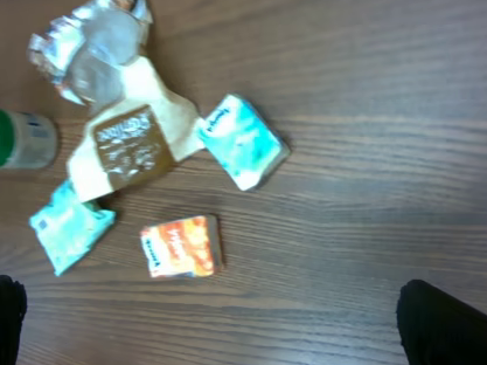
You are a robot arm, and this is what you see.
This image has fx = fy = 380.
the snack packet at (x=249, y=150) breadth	52 millimetres.
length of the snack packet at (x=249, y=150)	74 millimetres.
